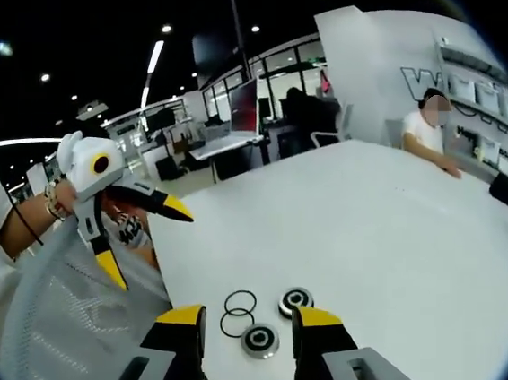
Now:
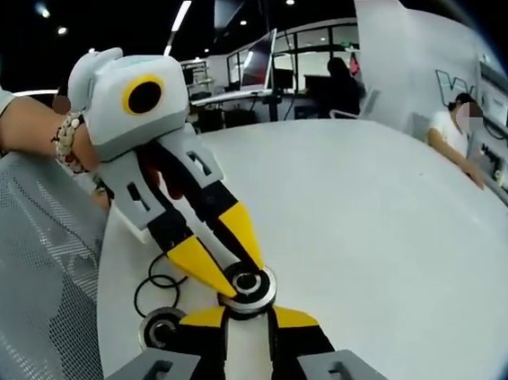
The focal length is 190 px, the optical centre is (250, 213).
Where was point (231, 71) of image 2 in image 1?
[208, 105]
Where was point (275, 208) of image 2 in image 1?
[296, 248]
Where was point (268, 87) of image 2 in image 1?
[260, 133]
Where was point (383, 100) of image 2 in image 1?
[357, 112]
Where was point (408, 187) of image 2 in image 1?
[389, 205]
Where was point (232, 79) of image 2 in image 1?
[211, 113]
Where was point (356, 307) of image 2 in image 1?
[361, 299]
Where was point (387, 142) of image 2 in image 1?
[367, 162]
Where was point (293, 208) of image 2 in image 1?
[308, 246]
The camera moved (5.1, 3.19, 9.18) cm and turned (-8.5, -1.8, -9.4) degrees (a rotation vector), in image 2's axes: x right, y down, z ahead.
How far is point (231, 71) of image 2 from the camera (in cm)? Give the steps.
In image 1: (208, 105)
Lens distortion: too large to triangulate
Depth ~ 419.6 cm
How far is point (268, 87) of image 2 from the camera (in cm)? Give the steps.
In image 1: (260, 133)
Lens distortion: too large to triangulate
Depth ~ 52.2 cm
